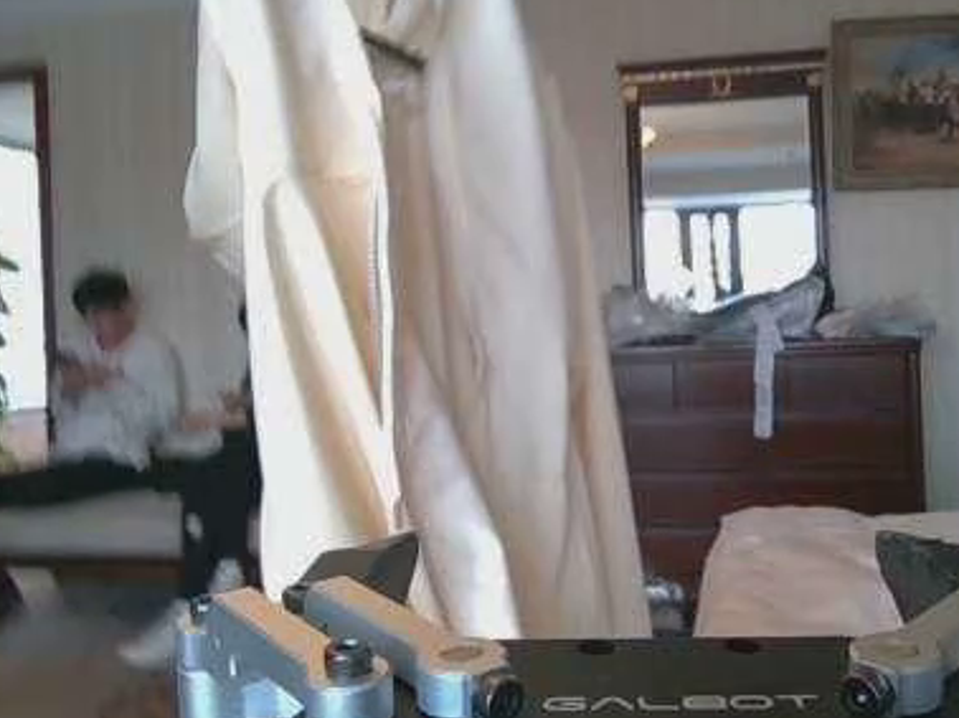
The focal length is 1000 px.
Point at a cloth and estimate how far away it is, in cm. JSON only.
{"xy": [115, 422], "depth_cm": 380.1}
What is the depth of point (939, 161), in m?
3.545
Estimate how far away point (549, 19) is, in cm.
375.1
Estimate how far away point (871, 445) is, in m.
3.139
